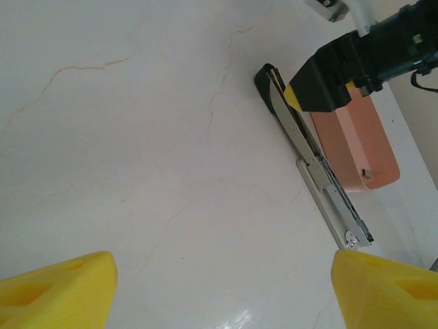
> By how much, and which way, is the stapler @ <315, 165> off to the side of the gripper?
Right: 4.8 inches
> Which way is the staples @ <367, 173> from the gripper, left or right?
Right
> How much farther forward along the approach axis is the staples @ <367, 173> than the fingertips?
13.5 inches
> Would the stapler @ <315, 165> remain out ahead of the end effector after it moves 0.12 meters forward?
Yes
